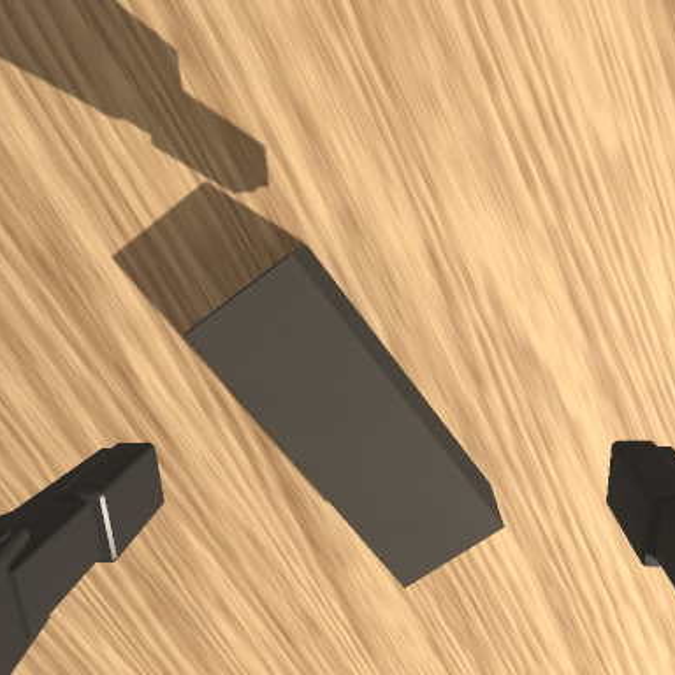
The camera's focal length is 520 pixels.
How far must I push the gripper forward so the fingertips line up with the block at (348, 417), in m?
approx. 0.052 m
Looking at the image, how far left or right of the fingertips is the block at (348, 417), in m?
left 0.014 m
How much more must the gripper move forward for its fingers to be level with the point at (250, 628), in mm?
approx. 76 mm
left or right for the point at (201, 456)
left
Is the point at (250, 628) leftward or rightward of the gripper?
left
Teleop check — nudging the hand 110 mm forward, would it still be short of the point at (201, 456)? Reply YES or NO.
NO
